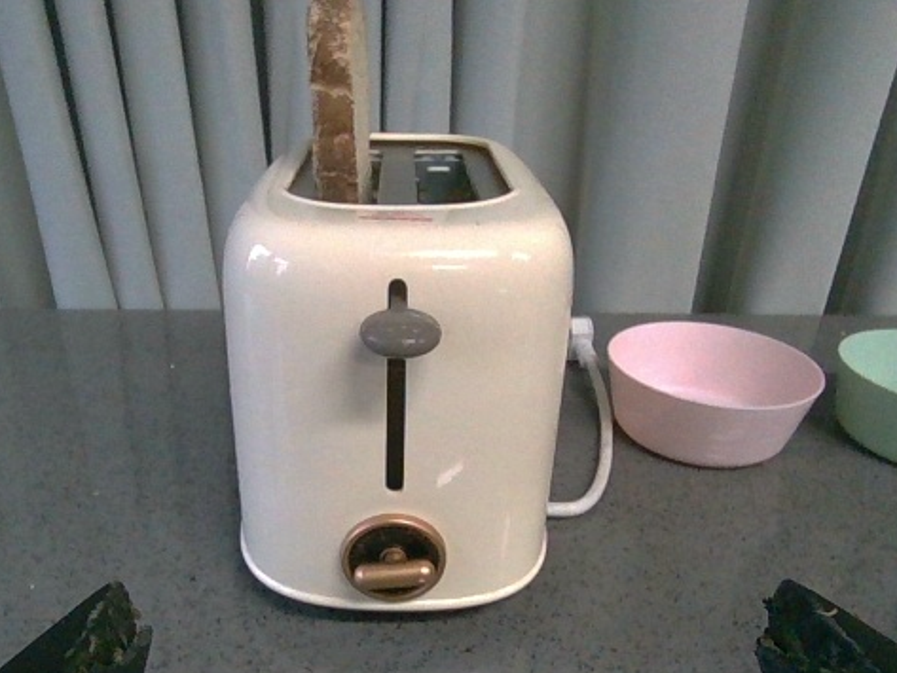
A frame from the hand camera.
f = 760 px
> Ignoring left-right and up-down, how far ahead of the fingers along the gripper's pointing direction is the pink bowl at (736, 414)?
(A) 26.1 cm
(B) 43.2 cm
A
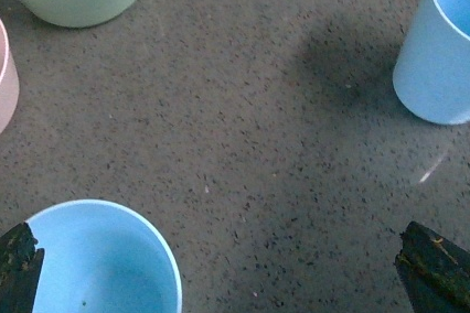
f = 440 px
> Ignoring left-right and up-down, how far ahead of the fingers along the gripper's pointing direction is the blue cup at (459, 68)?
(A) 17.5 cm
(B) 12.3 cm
B
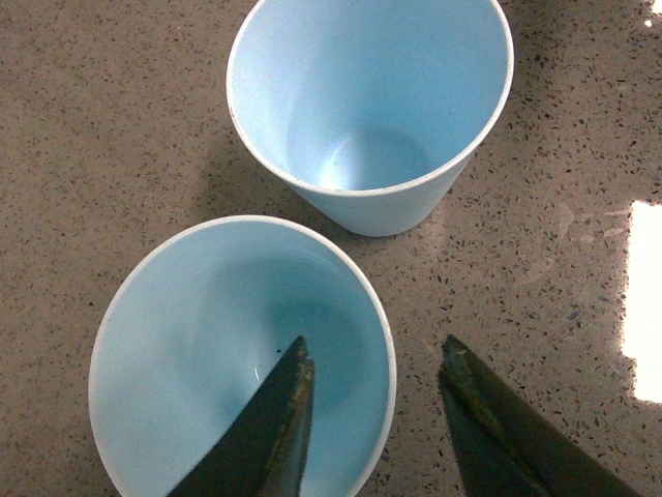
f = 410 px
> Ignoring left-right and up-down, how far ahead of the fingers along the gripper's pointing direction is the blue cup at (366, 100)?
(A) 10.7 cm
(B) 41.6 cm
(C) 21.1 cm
A
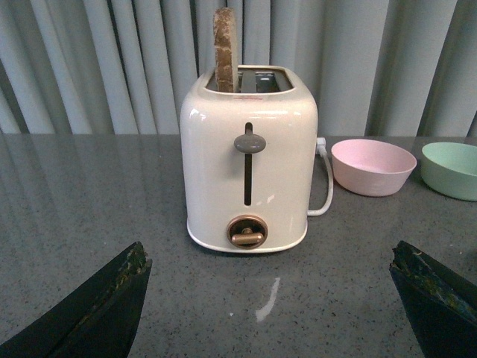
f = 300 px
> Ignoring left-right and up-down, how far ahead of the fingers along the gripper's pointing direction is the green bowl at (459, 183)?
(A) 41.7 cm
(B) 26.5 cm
B
